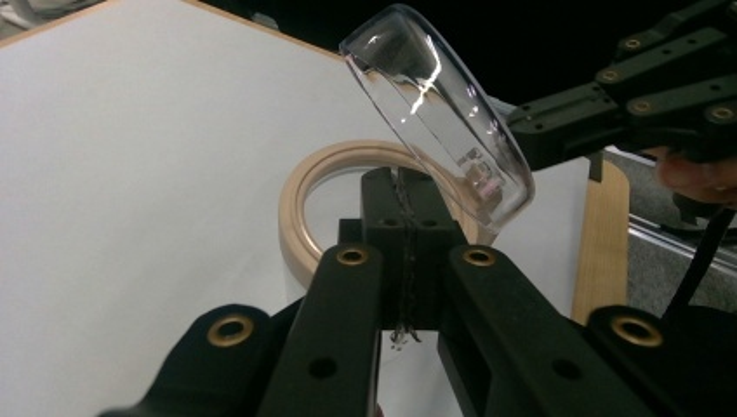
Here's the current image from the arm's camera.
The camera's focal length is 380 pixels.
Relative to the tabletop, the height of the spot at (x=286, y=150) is 0.0 inches.
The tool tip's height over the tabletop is 5.1 inches.
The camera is 8.3 inches above the tabletop.
